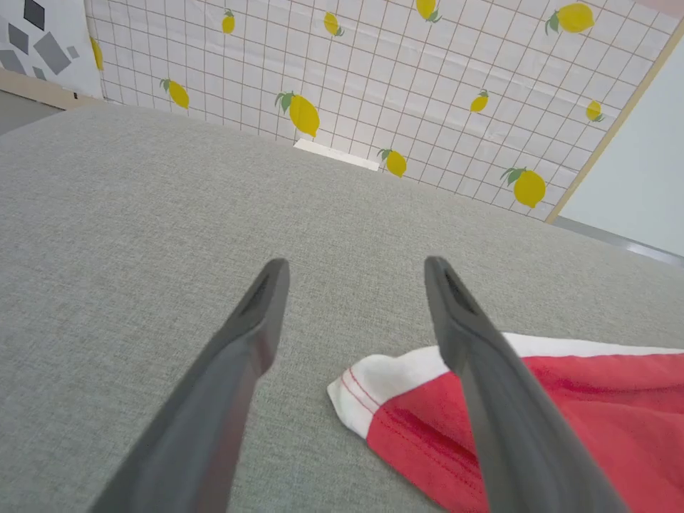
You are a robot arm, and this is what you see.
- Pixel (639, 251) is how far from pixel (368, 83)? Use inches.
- 38.5in
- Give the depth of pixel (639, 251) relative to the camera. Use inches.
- 41.4in
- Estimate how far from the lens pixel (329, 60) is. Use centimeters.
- 76.5cm
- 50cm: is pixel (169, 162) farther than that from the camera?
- Nope
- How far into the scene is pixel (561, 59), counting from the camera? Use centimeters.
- 67.1cm
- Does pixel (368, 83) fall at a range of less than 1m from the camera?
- Yep
